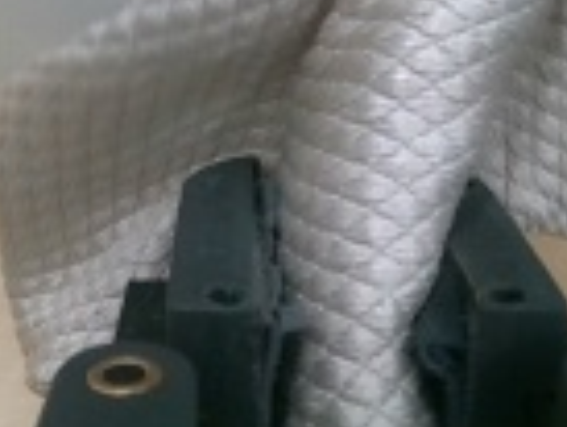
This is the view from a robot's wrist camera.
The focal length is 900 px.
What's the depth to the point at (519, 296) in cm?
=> 7.8 cm or so.
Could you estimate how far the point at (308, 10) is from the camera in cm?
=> I'd estimate 8.9 cm.
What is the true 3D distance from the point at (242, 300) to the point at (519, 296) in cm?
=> Around 2.4 cm.
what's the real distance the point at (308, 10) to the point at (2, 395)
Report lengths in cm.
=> ~10.8 cm
